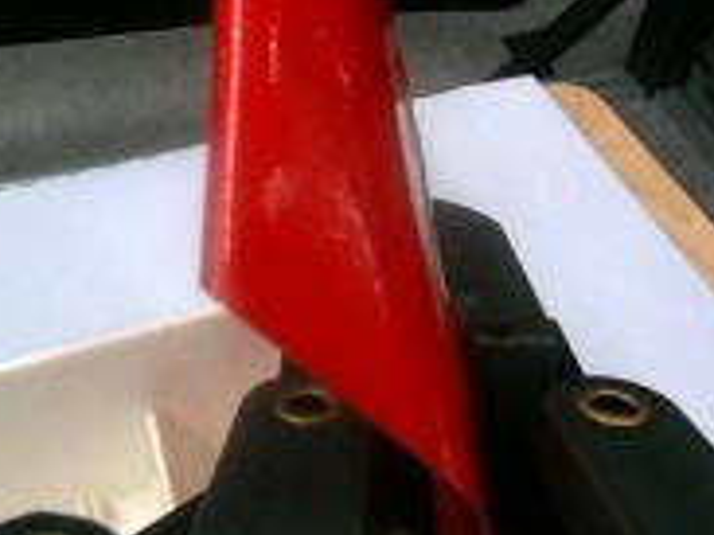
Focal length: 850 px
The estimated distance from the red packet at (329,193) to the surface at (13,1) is 125.9 centimeters.
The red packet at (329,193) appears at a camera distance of 6.7 centimeters.
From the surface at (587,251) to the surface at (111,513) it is 23.0 centimeters.
